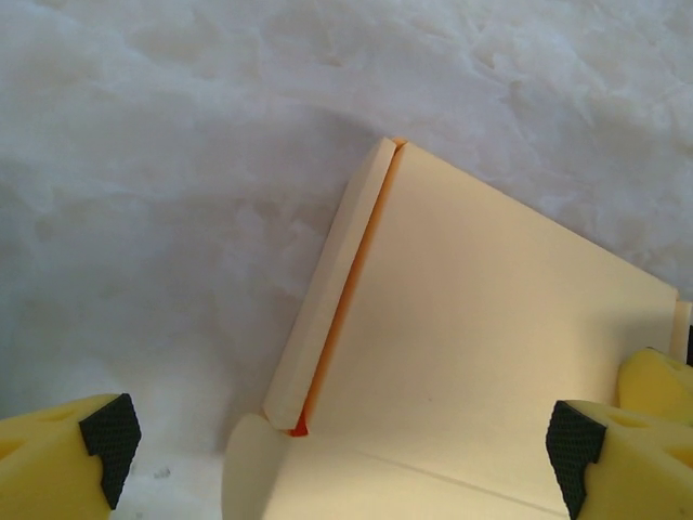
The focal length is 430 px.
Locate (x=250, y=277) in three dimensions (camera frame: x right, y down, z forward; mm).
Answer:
(-34, 6, 165)

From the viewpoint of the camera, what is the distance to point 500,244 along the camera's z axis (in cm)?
15.2

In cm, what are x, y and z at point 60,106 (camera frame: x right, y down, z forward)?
(-10.1, -5.7, 15.2)

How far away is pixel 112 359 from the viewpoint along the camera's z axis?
14.5cm

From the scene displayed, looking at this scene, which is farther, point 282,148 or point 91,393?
point 282,148

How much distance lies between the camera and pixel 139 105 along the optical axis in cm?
16.1

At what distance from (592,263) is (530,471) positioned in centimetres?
8.2

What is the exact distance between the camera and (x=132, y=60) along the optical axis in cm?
16.3

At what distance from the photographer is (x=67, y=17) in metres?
0.157

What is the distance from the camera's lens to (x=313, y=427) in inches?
4.82

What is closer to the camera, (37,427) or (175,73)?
(37,427)

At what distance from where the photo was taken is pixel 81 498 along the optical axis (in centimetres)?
7.6

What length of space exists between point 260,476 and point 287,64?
6.32 inches

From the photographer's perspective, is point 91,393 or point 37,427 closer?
point 37,427

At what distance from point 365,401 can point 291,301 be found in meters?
0.056

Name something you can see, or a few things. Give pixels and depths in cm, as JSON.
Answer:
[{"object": "paper box", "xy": [478, 347], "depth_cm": 14.3}]

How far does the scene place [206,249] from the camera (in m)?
0.161

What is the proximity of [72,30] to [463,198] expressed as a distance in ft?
0.516
